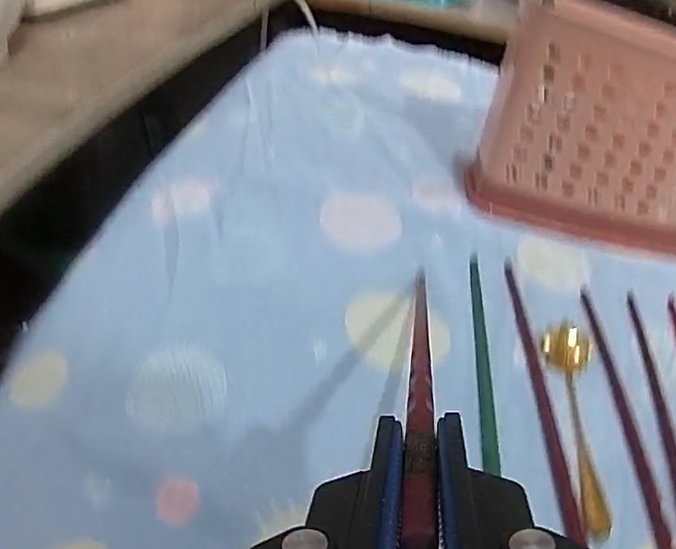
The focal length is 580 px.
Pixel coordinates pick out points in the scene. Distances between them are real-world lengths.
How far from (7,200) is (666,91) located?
38.9cm

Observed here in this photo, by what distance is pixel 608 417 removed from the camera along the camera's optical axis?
0.26 m

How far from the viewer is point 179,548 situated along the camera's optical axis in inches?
7.63

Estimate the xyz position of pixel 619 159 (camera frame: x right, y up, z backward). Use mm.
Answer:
(174, 74, -327)

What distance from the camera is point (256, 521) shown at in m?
0.21

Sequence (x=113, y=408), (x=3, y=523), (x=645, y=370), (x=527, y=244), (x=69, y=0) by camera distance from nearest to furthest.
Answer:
(x=3, y=523)
(x=113, y=408)
(x=645, y=370)
(x=527, y=244)
(x=69, y=0)

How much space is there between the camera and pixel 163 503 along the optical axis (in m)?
0.21

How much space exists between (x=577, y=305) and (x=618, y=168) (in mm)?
96

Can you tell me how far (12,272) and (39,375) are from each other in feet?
1.35

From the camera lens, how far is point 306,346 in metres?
0.27

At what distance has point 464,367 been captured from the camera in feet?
0.90

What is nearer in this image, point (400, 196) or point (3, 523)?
point (3, 523)

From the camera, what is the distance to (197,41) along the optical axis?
0.47 m

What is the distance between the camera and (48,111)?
0.34 m

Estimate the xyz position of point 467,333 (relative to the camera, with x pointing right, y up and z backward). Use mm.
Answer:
(66, -30, -291)

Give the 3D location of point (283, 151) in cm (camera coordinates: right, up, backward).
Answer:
(-3.9, 8.5, -39.6)

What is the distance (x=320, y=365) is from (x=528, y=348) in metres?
0.11

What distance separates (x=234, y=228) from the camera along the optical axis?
331 mm

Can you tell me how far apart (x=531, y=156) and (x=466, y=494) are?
0.967 ft

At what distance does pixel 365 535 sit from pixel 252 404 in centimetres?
17.5

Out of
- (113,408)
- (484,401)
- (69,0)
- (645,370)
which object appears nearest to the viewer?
(113,408)

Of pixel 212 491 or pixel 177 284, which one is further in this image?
pixel 177 284

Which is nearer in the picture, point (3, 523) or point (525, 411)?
point (3, 523)
